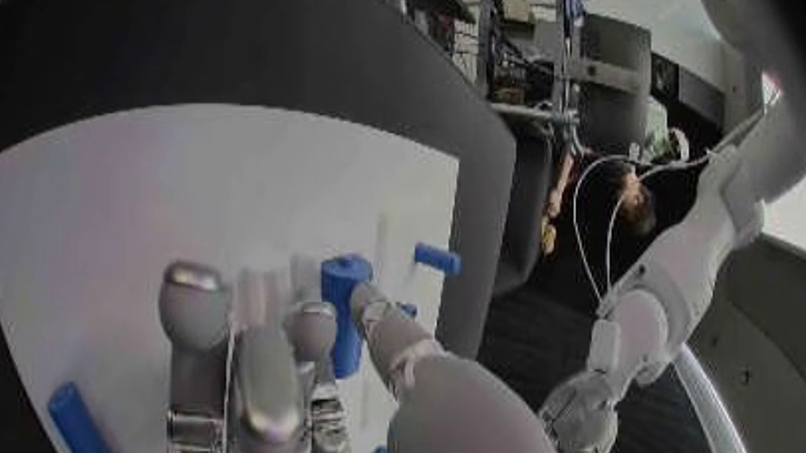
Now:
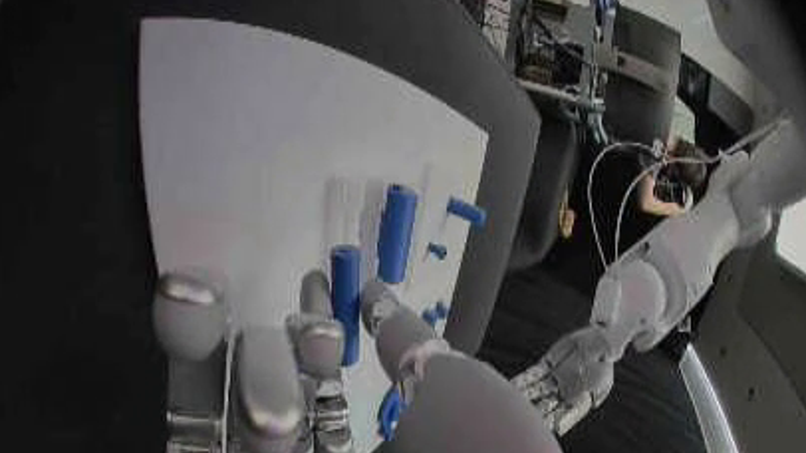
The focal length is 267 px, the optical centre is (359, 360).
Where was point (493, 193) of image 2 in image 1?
[469, 229]
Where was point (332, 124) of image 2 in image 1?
[248, 190]
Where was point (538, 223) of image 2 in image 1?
[520, 244]
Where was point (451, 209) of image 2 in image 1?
[421, 259]
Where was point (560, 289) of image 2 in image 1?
[547, 306]
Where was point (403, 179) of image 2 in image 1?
[357, 238]
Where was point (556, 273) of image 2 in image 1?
[541, 289]
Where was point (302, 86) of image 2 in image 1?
[200, 150]
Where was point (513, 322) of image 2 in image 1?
[501, 348]
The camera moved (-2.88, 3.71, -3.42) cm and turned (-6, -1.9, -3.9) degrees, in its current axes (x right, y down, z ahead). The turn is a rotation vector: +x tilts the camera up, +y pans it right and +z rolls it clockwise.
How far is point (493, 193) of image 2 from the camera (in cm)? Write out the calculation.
Match in image 1: (469, 229)
Lens distortion: too large to triangulate
Depth by eye ~ 39.9 cm
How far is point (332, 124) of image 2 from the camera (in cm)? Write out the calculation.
Match in image 1: (248, 190)
Lens distortion: too large to triangulate
Depth by eye ~ 14.3 cm
